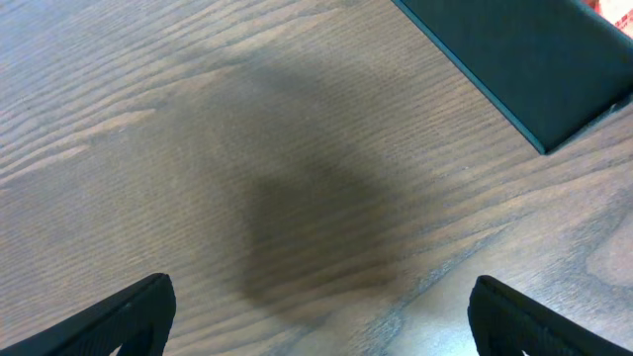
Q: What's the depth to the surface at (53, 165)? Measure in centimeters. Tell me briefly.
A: Approximately 25.0 centimetres.
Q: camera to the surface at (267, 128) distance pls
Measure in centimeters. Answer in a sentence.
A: The camera is 22.0 centimetres from the surface at (267, 128).
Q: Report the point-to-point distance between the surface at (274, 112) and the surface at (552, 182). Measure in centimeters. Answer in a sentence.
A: My estimate is 17.3 centimetres.
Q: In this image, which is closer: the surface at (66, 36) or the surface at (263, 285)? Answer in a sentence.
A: I'd say the surface at (263, 285).
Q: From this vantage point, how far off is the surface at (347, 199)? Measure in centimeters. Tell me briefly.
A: Approximately 19.6 centimetres.
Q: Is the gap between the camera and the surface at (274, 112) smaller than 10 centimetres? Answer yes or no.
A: No
